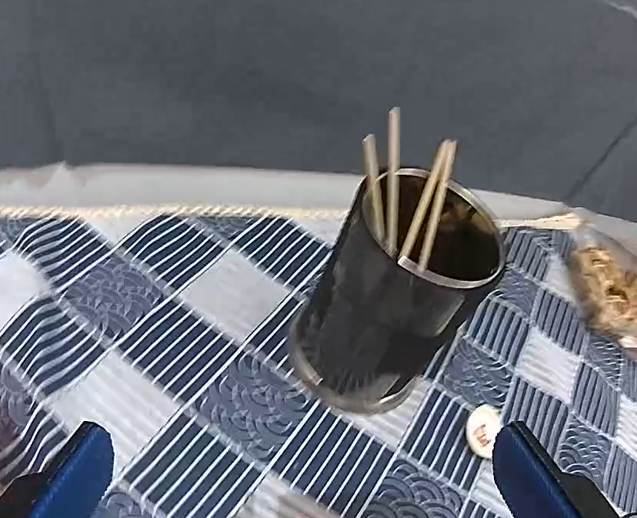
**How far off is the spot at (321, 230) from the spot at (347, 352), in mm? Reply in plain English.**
A string stretched from the spot at (347, 352) to the spot at (321, 230) would measure 191 millimeters.

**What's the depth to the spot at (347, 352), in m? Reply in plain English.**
Along the camera's viewing axis, the spot at (347, 352) is 0.320 meters out.

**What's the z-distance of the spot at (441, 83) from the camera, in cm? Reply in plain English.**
The depth of the spot at (441, 83) is 46.1 centimeters.

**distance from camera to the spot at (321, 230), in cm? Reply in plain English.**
The distance from the camera to the spot at (321, 230) is 48.7 centimeters.

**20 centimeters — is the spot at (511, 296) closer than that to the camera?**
No.

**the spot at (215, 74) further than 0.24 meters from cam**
Yes.

